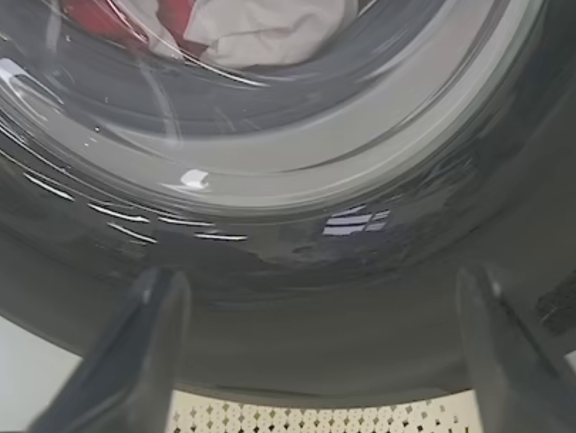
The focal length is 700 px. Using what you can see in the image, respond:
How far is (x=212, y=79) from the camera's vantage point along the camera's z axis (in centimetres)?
45.3

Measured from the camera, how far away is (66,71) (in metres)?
0.414

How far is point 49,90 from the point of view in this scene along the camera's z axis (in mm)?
400

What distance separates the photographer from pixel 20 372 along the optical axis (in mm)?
546

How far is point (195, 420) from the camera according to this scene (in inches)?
21.01

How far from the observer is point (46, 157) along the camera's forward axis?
1.250 feet

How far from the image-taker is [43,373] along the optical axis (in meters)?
0.547

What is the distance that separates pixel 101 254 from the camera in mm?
398

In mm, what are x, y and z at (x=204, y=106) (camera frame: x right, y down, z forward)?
(-51, -67, 425)

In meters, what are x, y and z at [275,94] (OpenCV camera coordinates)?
(-0.008, -0.075, 0.429)

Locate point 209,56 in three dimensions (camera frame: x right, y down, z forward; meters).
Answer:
(-0.052, -0.106, 0.459)

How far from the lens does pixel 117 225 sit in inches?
15.27
